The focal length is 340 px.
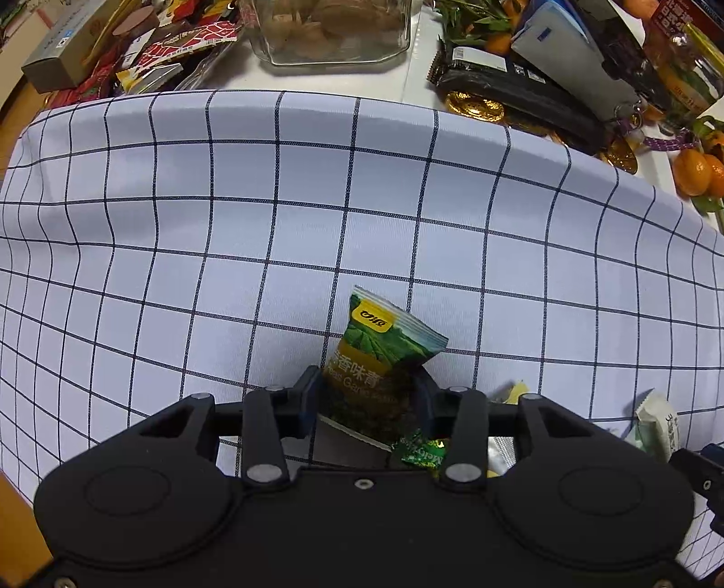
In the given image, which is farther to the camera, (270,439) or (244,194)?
(244,194)

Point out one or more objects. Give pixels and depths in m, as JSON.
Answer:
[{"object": "green foil garlic-pea packet", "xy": [385, 348], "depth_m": 0.140}]

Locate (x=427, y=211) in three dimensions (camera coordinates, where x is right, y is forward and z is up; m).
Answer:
(0.034, 0.181, 0.046)

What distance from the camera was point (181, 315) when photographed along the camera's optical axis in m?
0.176

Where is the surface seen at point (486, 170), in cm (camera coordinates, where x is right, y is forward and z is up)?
(6.4, 16.4, 6.7)

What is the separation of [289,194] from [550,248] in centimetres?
15.5

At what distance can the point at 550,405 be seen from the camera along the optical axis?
0.274 ft

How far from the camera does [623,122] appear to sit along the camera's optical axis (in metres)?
0.151

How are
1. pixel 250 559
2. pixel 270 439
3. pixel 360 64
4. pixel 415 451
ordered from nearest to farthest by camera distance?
pixel 250 559, pixel 270 439, pixel 415 451, pixel 360 64

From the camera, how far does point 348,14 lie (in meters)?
0.167

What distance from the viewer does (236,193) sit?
0.582ft

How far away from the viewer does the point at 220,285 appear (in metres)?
0.179

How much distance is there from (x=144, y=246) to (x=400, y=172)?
0.166 m

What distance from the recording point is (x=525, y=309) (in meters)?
0.175

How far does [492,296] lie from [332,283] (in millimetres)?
87

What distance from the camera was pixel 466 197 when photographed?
0.578ft

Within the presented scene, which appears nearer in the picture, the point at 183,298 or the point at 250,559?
the point at 250,559

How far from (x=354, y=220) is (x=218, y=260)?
0.082 metres
